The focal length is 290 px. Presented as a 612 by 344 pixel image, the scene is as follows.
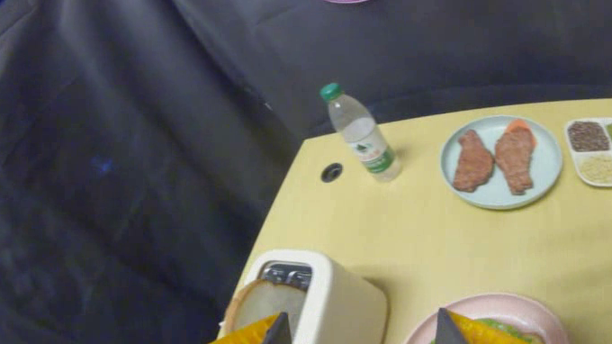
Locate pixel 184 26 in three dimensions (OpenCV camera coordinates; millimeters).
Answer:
(-370, -477, 696)

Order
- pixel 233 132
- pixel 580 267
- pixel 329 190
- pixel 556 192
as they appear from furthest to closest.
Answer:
pixel 233 132, pixel 329 190, pixel 556 192, pixel 580 267

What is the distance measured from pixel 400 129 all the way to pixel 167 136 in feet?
1.92

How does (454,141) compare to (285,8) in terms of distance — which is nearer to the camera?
(454,141)

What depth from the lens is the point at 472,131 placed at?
48.3cm

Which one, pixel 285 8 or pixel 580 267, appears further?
pixel 285 8

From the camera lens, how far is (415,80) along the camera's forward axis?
0.68 metres

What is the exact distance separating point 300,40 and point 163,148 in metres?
0.46

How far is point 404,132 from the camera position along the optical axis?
635 millimetres

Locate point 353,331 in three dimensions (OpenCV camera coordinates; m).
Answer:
(0.044, 0.198, 0.274)

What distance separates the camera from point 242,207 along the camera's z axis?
2.820 feet

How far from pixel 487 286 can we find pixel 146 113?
820 mm

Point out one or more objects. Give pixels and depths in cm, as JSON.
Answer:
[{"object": "toaster", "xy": [323, 337], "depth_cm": 23.3}, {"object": "bread slice", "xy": [261, 306], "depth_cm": 24.1}]

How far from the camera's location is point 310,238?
549mm

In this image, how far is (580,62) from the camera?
1.272ft

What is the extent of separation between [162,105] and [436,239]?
2.373 feet

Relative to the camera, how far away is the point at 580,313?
0.616 ft

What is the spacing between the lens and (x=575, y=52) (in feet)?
1.25
